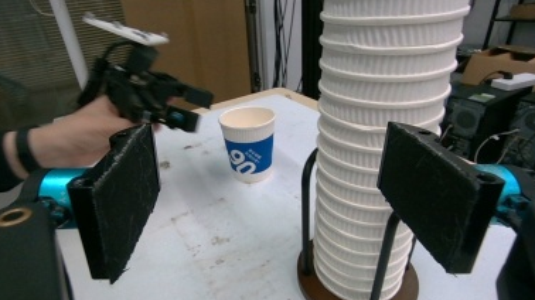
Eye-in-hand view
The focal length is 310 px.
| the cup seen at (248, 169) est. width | 6.4 cm. |
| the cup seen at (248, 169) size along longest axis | 10.8 cm. |
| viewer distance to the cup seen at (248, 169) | 43.1 cm. |
